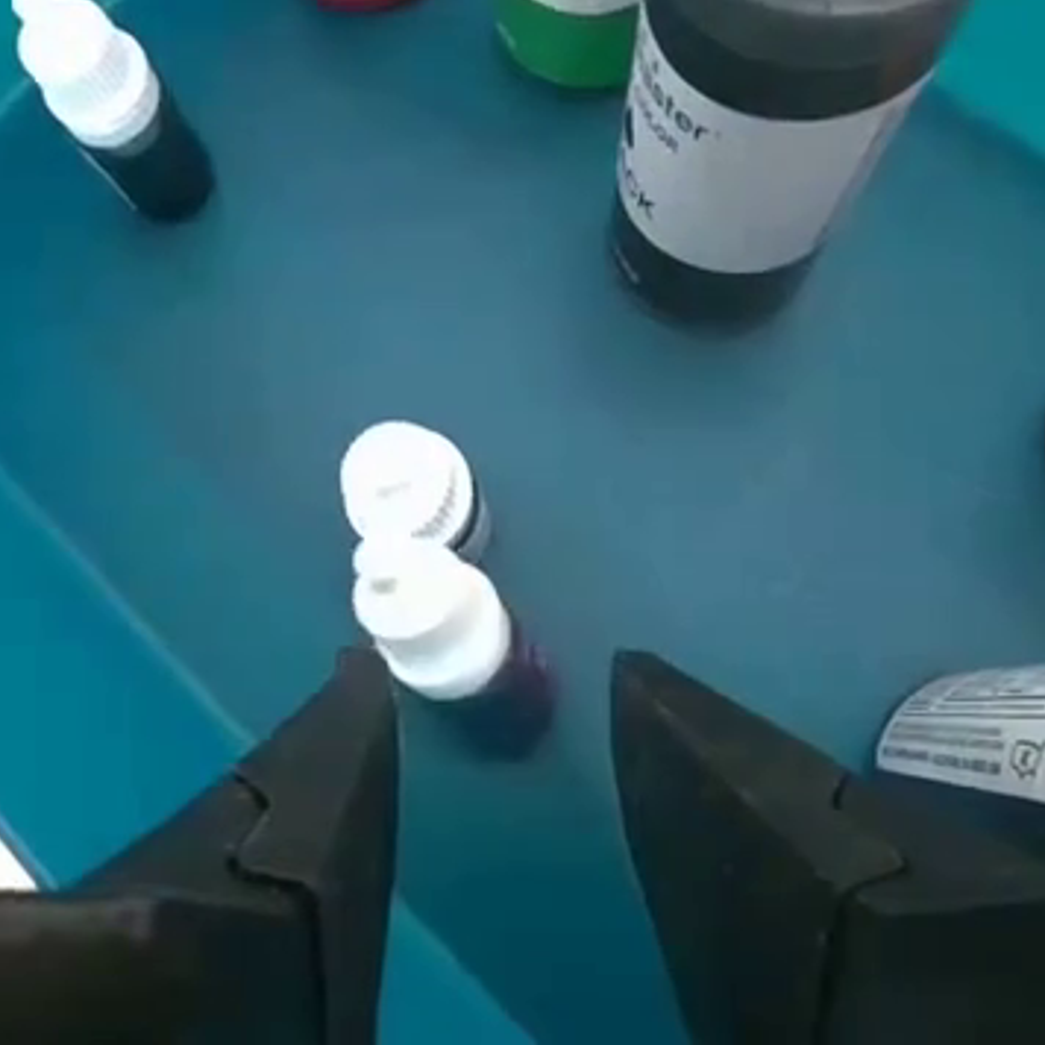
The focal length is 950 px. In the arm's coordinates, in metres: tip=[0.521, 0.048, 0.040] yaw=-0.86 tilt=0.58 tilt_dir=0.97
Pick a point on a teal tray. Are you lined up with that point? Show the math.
Teal tray: pixel (1, 312)
Where the gripper would land: (513, 688)
Gap right in the picture ≈ -0.101 m
Gap up in the picture ≈ 0.074 m
Picture right, in the arm's axes = (cos(yaw), sin(yaw)) = (cos(-0.86), sin(-0.86)) = (0.652, -0.758)
Picture up, in the arm's axes = (-sin(yaw), cos(yaw)) = (0.758, 0.652)
Move = gap right × picture right + gap up × picture up = -0.101 × (0.652, -0.758) + 0.074 × (0.758, 0.652) = (-0.010, 0.125) m
New position = tip + move = (0.521, 0.048) + (-0.010, 0.125) = (0.511, 0.173) m
Distance to move = √((-0.010)² + 0.125²) = 0.125 m
Lined up (within 0.02 m)? 0.125 ≥ 0.02, so no
